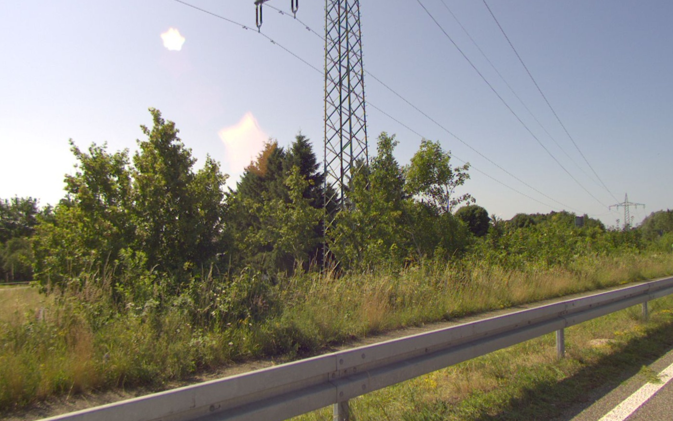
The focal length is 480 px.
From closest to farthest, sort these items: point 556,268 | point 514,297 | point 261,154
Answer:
point 514,297, point 556,268, point 261,154

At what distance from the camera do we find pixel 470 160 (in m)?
24.2

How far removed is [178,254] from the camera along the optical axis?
9.01 meters

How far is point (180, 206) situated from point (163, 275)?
6.42 feet

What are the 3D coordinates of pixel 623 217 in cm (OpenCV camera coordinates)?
(2239, 62, 4032)

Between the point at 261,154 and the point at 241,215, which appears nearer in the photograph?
the point at 241,215

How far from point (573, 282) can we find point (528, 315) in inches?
258

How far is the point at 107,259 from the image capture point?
8.05m

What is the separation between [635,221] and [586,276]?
1068 inches

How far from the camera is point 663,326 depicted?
8061mm

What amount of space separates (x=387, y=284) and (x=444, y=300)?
126 cm

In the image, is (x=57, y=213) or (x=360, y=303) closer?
(x=360, y=303)

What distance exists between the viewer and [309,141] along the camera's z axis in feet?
146

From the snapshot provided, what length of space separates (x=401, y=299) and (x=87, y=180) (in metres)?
6.67

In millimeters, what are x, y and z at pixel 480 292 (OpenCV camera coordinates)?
(3406, 1902, 11824)

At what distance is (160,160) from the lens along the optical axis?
9495mm

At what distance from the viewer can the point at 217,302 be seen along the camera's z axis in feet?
24.2

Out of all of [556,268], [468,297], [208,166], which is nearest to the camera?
[208,166]

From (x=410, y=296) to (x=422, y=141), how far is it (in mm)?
15337

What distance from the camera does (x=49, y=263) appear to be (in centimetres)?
842

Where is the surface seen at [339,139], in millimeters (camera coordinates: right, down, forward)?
(171, -4399, 31118)

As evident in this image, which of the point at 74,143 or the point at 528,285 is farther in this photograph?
the point at 528,285

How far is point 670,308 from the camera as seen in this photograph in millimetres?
10283
